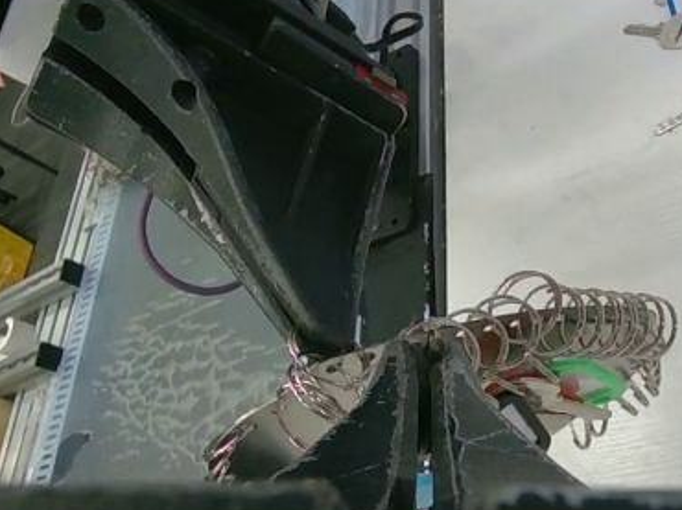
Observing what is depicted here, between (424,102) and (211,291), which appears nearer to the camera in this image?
(424,102)

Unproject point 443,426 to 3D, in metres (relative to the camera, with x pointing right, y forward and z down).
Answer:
(0.014, 0.095, 0.023)

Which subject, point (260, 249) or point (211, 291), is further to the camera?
point (211, 291)

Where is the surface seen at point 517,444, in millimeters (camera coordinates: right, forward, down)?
(22, 88, 24)

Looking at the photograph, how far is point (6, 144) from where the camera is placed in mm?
3567

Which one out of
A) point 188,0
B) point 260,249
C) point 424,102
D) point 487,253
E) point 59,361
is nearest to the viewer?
point 260,249

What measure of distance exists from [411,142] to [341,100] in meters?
0.37

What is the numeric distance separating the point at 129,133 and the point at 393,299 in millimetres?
345

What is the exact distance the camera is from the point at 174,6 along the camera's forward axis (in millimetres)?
210

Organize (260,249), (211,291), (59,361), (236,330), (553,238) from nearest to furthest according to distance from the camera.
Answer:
(260,249) → (553,238) → (236,330) → (211,291) → (59,361)

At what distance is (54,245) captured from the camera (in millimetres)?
3048

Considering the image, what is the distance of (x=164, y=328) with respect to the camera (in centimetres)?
73.0

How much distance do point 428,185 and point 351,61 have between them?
33.8 centimetres

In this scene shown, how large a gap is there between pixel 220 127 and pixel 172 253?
60.4 centimetres

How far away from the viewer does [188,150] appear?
20.5 cm

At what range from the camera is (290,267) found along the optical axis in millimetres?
188

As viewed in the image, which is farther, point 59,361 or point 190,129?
point 59,361

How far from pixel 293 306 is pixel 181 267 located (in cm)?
59.3

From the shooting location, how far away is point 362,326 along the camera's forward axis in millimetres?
546

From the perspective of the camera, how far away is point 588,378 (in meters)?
0.21

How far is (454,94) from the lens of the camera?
1.953ft

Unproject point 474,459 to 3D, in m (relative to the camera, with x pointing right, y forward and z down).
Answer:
(0.016, 0.084, 0.024)

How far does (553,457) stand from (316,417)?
0.26 meters
